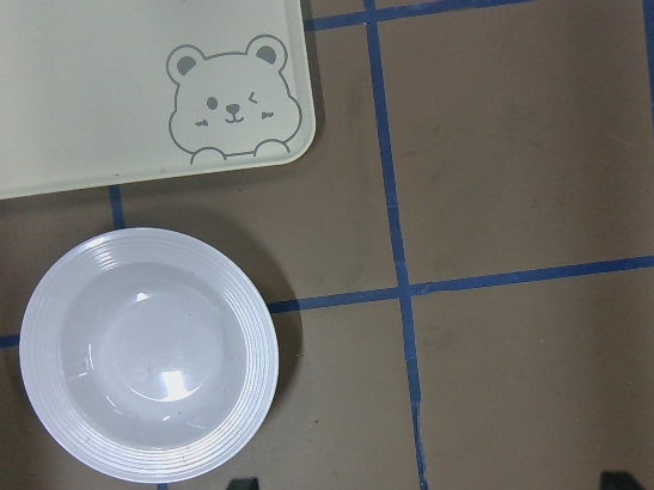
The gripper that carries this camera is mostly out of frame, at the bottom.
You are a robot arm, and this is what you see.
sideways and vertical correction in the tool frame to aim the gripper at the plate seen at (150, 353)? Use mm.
224 to the left, 39 down
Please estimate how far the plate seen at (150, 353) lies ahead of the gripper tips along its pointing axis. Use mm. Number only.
336
